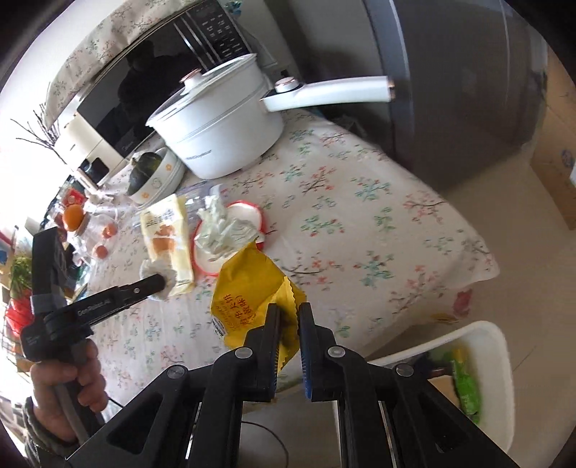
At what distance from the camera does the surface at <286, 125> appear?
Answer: 412 mm
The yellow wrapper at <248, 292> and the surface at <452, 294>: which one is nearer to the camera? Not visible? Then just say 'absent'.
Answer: the yellow wrapper at <248, 292>
